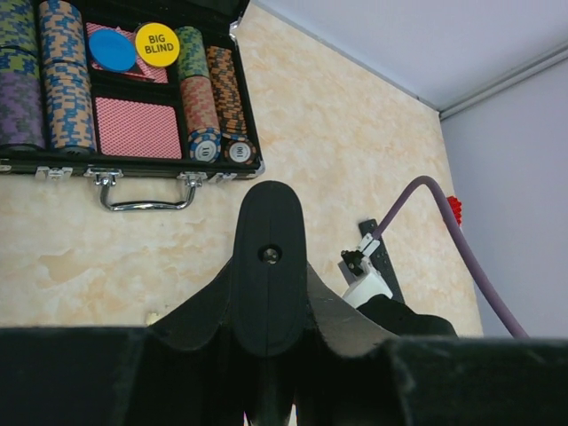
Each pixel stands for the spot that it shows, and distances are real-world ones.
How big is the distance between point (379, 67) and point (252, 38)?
0.344 metres

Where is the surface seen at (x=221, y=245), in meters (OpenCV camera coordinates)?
(-0.075, 0.039, 0.458)

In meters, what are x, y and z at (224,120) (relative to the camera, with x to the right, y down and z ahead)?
(-0.073, -0.114, 0.470)

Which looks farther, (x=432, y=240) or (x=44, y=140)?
(x=432, y=240)

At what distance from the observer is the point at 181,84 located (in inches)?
17.76

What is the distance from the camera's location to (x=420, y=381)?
35mm

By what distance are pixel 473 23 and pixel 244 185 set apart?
1.892 ft

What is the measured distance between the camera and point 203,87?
450mm

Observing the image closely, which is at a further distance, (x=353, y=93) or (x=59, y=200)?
(x=353, y=93)

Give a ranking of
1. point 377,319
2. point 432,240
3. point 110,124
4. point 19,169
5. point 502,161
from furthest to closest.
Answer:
point 502,161
point 432,240
point 110,124
point 19,169
point 377,319

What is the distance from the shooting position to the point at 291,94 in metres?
0.624

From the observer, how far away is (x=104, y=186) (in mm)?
360

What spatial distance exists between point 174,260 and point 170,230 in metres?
0.034

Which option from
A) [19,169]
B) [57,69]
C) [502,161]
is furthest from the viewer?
[502,161]

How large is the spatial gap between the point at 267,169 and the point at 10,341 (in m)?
0.511

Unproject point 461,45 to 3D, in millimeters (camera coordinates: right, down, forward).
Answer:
(362, -343, 795)

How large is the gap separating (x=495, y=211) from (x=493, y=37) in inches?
14.41

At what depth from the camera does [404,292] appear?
0.661m

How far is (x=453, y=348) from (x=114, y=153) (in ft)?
1.314

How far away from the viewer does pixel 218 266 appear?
0.448 meters

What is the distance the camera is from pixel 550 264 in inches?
30.51

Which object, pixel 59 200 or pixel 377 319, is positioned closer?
pixel 377 319

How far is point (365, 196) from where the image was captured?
2.193ft
